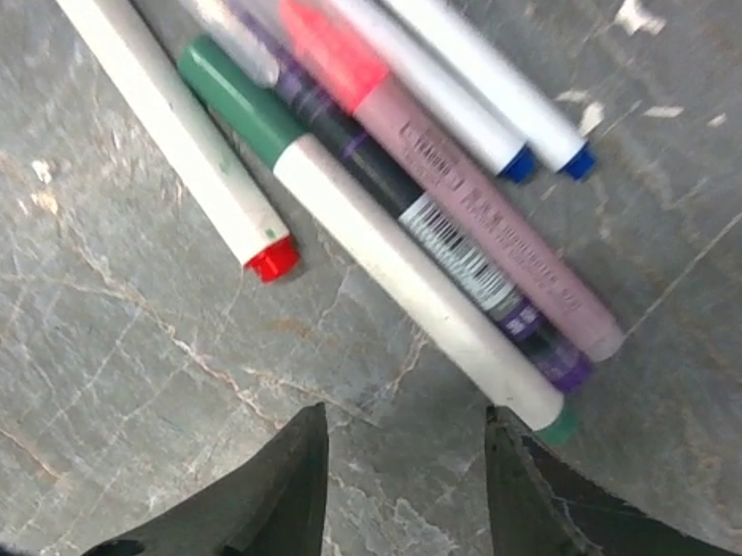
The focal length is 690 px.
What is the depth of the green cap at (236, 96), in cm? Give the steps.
Physical span ≈ 3.0 cm
Edges: (187, 47), (287, 147)
Span in the image = √((287 − 187)² + (147 − 47)²) = 141 px
Depth = focal length × physical span / span in the image = 690 × 3.0 / 141 = 14.7 cm
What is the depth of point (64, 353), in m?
0.167
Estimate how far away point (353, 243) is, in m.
0.156
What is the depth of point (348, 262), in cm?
16.5
